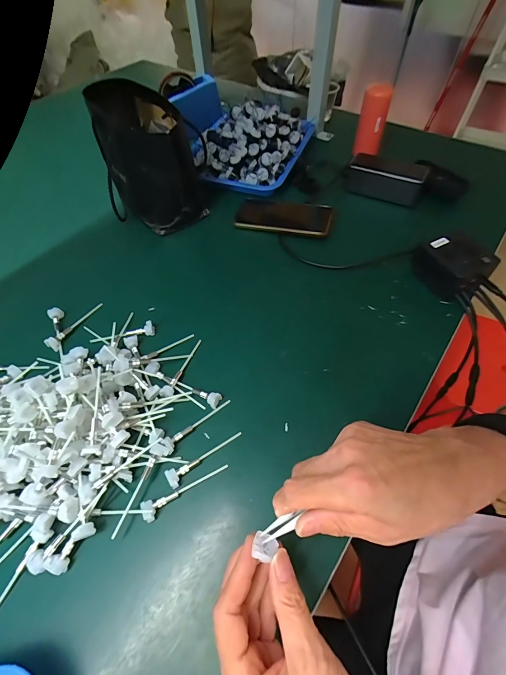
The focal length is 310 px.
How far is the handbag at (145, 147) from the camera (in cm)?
50.3
